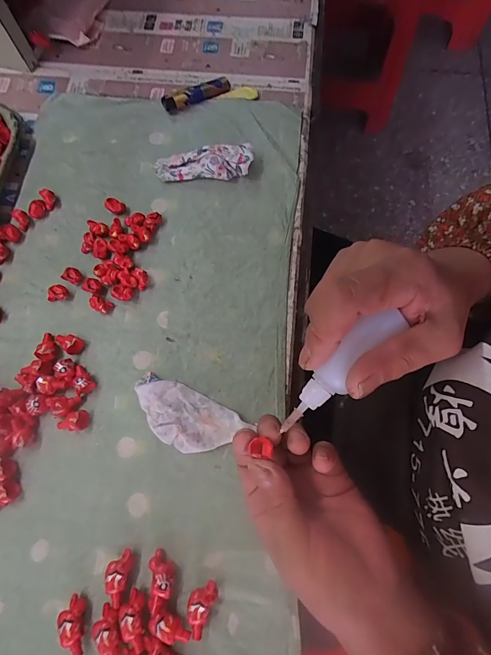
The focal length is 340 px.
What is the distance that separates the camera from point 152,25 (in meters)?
0.432

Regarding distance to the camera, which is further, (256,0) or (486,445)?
(256,0)

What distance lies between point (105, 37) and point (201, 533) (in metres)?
0.565

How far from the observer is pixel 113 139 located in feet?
1.262

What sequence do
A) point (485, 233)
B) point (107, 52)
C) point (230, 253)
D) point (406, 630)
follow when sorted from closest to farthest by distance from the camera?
point (406, 630) → point (485, 233) → point (230, 253) → point (107, 52)

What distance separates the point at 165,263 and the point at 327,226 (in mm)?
935

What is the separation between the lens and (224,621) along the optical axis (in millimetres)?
260

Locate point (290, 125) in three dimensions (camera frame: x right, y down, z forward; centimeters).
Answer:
(5.0, -22.8, 38.5)

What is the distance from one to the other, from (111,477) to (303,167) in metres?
0.360

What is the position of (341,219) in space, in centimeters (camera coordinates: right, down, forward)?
(32.9, -37.1, 116.9)

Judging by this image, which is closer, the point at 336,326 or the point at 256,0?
the point at 336,326

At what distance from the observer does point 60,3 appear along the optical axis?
42.0cm

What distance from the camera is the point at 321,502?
0.825 feet

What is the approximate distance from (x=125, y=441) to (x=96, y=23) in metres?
0.511

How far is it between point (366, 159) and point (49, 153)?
1.110 metres

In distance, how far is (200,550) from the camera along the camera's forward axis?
27.4cm

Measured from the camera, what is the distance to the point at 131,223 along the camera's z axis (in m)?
0.343

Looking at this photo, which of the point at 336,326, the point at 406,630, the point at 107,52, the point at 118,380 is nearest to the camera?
the point at 336,326

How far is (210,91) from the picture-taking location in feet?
1.265

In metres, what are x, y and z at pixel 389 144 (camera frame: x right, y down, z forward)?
(0.509, -0.646, 1.202)

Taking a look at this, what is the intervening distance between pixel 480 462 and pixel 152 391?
9.57 inches

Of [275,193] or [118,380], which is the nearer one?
[118,380]

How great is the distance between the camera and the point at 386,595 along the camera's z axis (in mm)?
213
